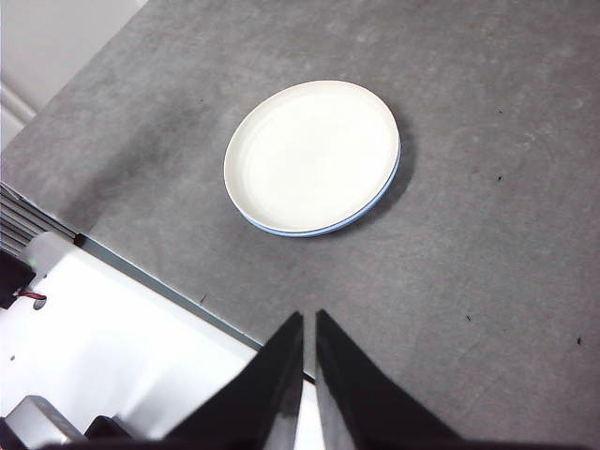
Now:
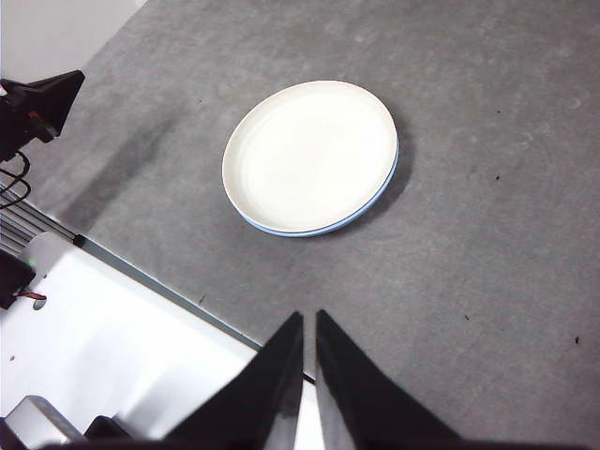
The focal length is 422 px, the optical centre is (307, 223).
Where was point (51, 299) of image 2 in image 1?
[51, 299]
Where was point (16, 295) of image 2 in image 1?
[16, 295]
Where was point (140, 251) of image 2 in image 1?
[141, 251]
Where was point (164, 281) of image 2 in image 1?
[165, 281]
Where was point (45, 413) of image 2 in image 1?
[45, 413]
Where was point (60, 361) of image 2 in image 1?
[60, 360]
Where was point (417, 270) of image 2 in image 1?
[419, 270]
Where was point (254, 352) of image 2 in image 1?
[254, 351]
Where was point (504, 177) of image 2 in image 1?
[506, 178]
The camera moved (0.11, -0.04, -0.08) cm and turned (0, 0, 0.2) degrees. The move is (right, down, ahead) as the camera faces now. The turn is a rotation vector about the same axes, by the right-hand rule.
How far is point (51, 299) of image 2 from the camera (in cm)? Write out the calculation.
Match in image 1: (51, 299)
Lens distortion: small
Without the rotation = (51, 299) rotated by (0, 0, -0.2) degrees = (51, 300)
Shift in y = 300 - 299 = 1 px, too small to triangulate
Depth by eye ~ 51.9 cm
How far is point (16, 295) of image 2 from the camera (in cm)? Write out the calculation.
Match in image 1: (16, 295)
Lens distortion: small
Without the rotation = (16, 295) rotated by (0, 0, -0.2) degrees = (16, 296)
Shift in y = 296 - 295 = 1 px, too small to triangulate
Depth by eye ~ 52.6 cm
